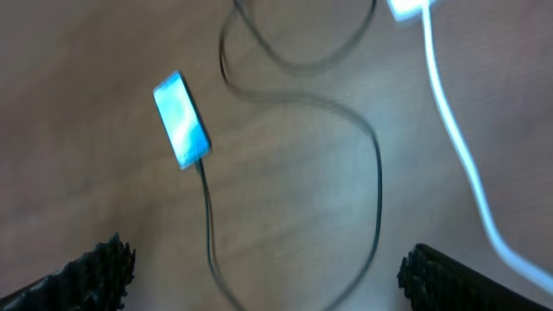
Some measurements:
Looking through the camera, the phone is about 19.2 inches away.
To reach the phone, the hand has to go left.
